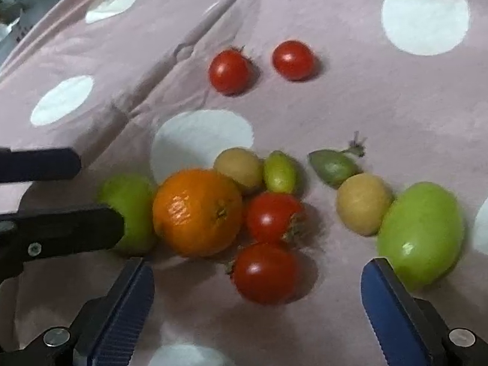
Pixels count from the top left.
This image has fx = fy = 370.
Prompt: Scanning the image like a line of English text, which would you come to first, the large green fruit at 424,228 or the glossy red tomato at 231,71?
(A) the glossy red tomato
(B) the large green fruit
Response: A

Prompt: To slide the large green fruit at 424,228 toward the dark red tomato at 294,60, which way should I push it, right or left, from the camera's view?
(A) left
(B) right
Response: A

